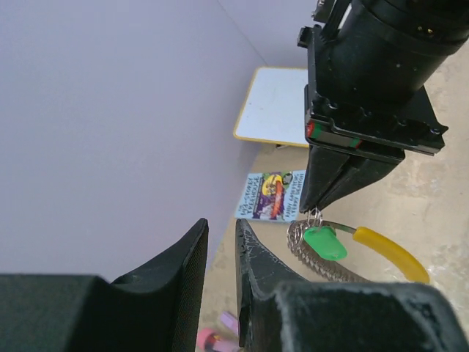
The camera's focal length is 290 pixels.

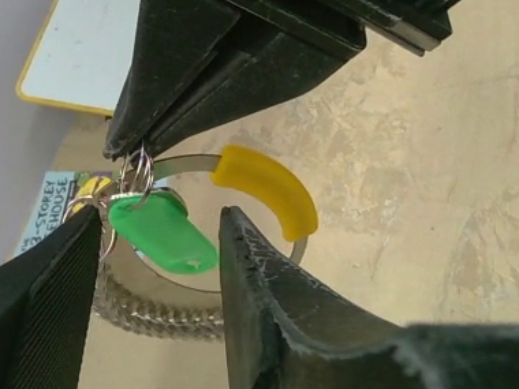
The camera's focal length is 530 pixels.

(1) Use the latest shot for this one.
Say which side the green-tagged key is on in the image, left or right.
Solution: Left
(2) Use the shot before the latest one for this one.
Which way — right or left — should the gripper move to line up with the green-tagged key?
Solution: Right
